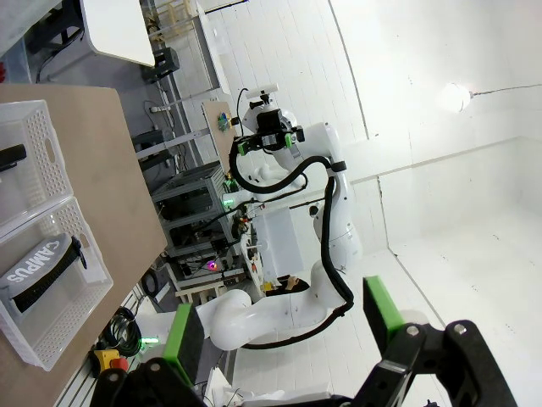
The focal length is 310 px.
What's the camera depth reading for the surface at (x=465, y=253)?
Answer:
12.7 feet
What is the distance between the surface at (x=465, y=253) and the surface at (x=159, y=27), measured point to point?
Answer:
16.9 feet
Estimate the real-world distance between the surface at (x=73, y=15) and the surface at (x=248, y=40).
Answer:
9.6 feet
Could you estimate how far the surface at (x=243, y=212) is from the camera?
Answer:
9.1 feet
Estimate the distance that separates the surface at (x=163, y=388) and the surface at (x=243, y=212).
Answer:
8.8 feet
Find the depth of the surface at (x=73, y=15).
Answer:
4.0 feet
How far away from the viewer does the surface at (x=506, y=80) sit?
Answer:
12.0 feet
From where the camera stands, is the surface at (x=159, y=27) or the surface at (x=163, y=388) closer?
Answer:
the surface at (x=163, y=388)
